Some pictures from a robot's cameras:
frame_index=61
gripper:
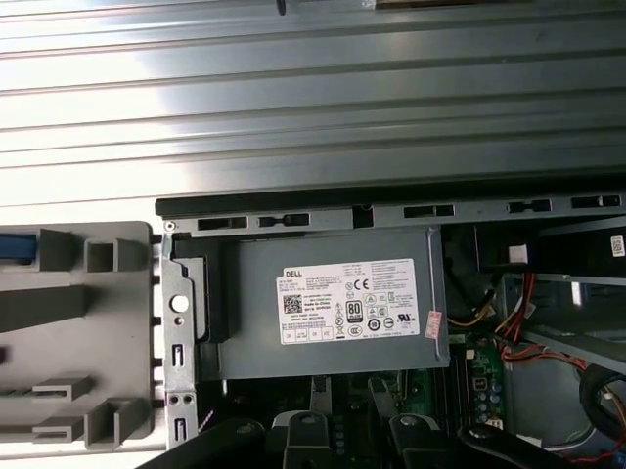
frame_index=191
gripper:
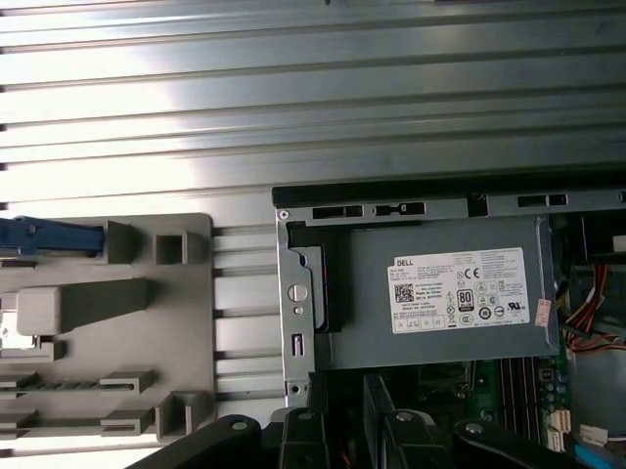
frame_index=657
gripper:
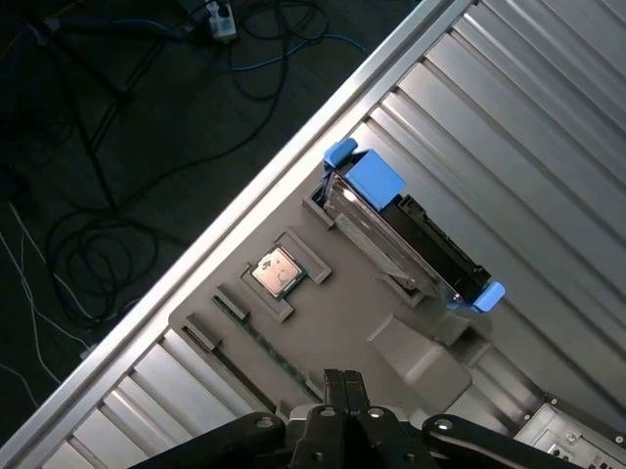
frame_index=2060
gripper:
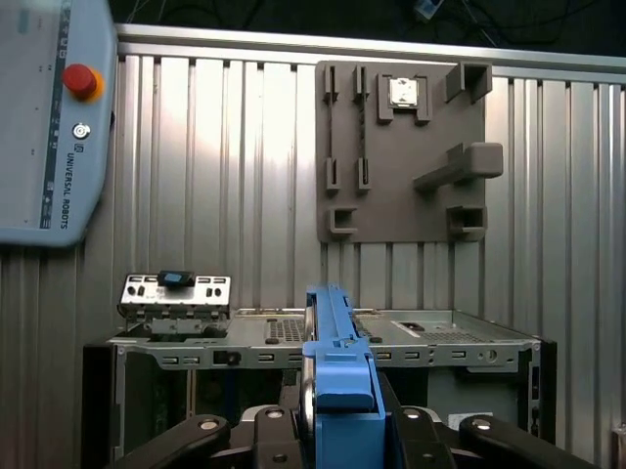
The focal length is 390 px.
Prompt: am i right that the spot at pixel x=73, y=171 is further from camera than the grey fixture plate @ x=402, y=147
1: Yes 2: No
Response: 2

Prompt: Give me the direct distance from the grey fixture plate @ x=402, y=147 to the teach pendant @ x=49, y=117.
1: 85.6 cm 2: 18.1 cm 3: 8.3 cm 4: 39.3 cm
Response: 4

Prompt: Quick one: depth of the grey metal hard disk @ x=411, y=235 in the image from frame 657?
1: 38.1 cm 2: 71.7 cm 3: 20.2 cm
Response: 3

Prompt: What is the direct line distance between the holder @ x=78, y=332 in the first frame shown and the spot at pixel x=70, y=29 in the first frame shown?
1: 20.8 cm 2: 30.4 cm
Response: 2

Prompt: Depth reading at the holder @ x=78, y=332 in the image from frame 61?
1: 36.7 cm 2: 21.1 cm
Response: 1

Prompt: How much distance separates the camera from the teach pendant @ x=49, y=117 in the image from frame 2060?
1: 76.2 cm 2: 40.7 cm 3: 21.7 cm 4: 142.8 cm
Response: 2

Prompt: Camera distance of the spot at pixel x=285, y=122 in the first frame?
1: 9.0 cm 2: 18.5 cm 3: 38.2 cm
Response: 3

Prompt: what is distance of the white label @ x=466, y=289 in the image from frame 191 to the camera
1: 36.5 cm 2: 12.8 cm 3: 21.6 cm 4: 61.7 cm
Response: 3

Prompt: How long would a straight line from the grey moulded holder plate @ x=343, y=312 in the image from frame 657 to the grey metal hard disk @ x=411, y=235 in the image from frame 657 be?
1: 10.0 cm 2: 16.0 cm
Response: 2

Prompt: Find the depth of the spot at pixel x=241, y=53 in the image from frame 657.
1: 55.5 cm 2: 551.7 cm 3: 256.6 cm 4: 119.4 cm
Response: 4

